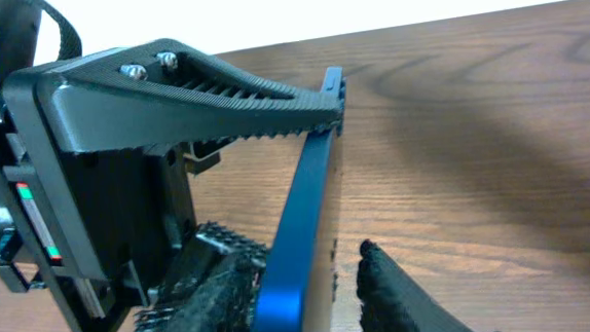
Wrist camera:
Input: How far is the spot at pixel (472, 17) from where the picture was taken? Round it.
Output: ~18 in
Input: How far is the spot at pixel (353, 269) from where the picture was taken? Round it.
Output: ~15 in
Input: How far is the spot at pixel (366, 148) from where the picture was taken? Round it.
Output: ~17 in
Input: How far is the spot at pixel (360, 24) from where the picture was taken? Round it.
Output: ~19 in
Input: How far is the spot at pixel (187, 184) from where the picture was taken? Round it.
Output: ~7 in
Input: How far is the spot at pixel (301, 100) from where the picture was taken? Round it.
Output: ~4 in
